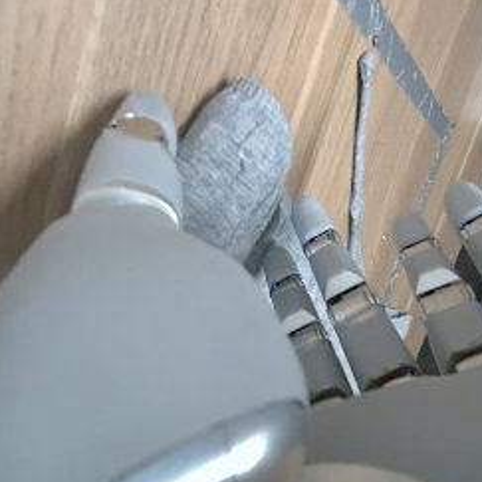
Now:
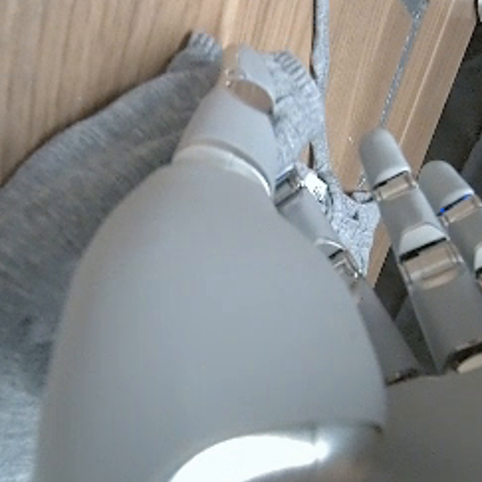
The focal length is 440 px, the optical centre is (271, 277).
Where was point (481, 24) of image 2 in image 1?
out of view
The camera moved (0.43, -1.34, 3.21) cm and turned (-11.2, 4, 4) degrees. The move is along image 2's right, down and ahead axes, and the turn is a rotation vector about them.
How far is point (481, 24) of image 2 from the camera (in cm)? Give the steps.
Match in image 1: out of view, so can't triangulate
Estimated depth ≈ 55.1 cm
